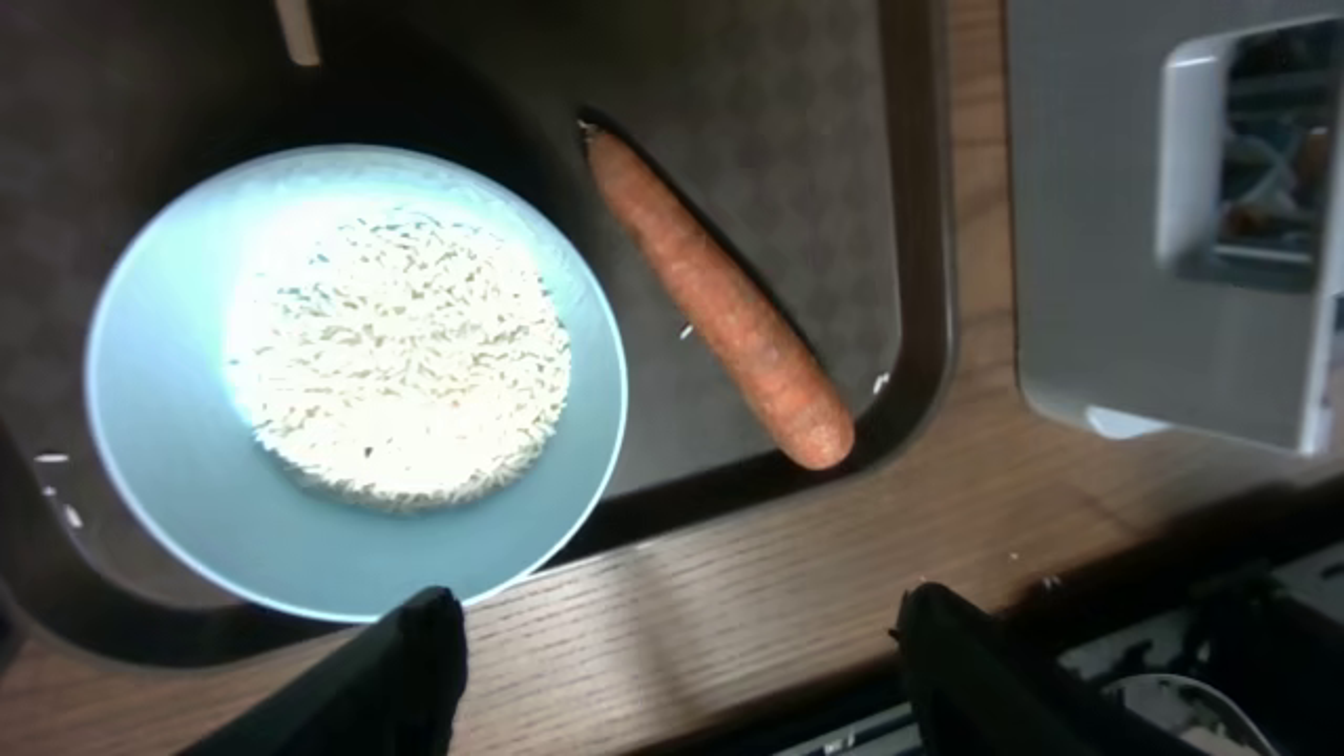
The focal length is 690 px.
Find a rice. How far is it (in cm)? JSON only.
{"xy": [400, 347], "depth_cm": 18.9}
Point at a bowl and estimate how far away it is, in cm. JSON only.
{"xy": [320, 557], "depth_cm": 18.5}
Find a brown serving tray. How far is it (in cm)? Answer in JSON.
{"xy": [771, 95], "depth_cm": 21.2}
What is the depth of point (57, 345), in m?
0.182
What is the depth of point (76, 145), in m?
0.171
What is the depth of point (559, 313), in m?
0.204
